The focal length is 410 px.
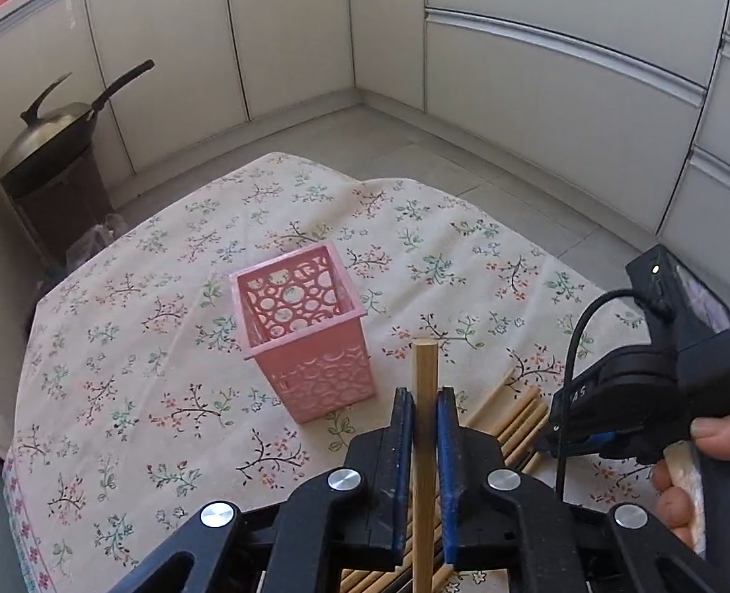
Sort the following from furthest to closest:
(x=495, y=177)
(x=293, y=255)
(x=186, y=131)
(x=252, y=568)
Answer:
(x=186, y=131) → (x=495, y=177) → (x=293, y=255) → (x=252, y=568)

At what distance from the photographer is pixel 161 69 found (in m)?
0.932

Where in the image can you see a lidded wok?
(57, 134)

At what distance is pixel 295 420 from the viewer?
0.294 meters

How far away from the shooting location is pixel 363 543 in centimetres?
6.7

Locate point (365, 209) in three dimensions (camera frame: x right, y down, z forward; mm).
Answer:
(0, -104, 485)

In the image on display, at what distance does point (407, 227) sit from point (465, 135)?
2.434ft

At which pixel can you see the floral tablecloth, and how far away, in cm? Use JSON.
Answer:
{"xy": [163, 332], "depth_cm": 37.6}

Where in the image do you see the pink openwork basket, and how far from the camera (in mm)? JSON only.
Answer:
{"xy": [302, 346], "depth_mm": 239}

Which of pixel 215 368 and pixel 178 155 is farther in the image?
pixel 178 155

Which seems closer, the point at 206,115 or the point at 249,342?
the point at 249,342

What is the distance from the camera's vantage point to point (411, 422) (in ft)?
0.353

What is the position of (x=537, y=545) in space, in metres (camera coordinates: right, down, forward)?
(0.029, 0.045, 0.058)

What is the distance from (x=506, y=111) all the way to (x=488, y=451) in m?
0.945

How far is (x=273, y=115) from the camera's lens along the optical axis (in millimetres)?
1254

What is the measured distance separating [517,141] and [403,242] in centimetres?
63.0

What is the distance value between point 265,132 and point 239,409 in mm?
1188

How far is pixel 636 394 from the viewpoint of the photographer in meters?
0.137

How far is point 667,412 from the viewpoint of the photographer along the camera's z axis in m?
0.126

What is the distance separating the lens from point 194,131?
1.126m
